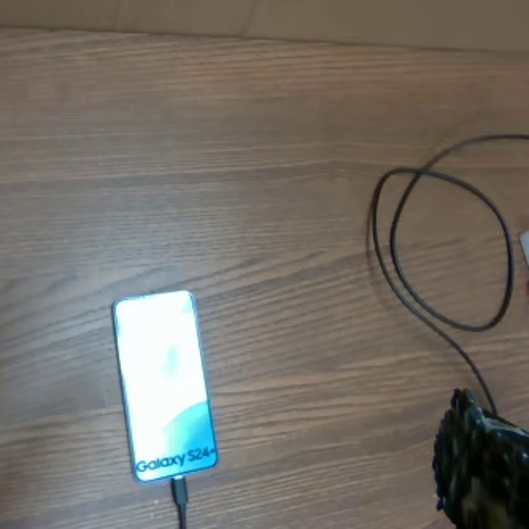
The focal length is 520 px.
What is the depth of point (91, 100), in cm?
52.2
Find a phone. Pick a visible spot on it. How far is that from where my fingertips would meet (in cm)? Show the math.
Where the fingertips would meet: pixel (196, 426), depth ≈ 9.5 cm
Phone: pixel (170, 420), depth ≈ 45.8 cm
Ahead = object depth - fingertip depth = 45.8 - 9.5 = 36.3 cm
Right of the fingertips ≈ -2.6 cm
Down from the fingertips ≈ 12.3 cm
Straight-line distance = √(ahead² + right² + down²) = √(36.3² + (-2.6)² + 12.3²) = 38.4 cm
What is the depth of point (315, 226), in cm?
56.2
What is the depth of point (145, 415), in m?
0.453
